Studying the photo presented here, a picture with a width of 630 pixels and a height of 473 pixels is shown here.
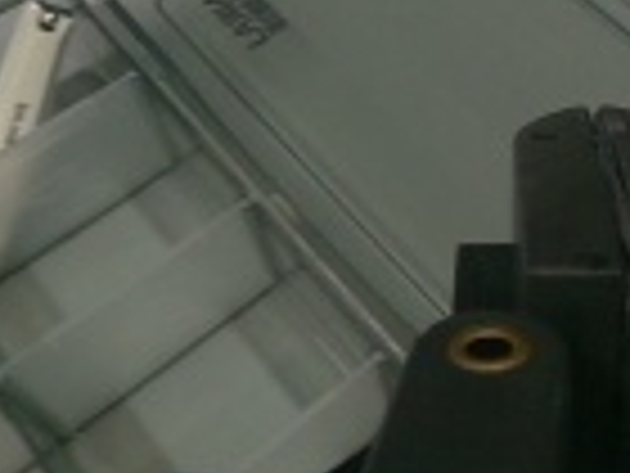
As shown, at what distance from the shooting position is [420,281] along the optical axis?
0.257m

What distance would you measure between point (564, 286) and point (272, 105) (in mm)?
219

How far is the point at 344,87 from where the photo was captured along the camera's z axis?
11.37 inches

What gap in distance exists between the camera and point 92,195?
0.271 meters

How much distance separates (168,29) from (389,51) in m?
0.066

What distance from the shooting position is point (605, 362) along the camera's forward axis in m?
0.077

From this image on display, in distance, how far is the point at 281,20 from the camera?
0.988ft

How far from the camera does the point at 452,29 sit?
11.62 inches

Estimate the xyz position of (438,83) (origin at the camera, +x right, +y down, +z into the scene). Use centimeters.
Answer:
(3.7, -4.5, 28.7)

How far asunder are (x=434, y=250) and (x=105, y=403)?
0.287ft

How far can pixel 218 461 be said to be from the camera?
0.244 metres

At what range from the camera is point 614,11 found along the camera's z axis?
11.42 inches

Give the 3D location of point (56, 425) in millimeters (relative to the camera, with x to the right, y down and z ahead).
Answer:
(-57, 42, 244)

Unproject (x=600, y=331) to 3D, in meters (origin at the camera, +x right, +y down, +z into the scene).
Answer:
(0.023, 0.008, 0.077)

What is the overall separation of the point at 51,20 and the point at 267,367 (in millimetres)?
106

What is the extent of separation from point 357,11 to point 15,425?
148 mm

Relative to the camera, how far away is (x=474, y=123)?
0.279 meters
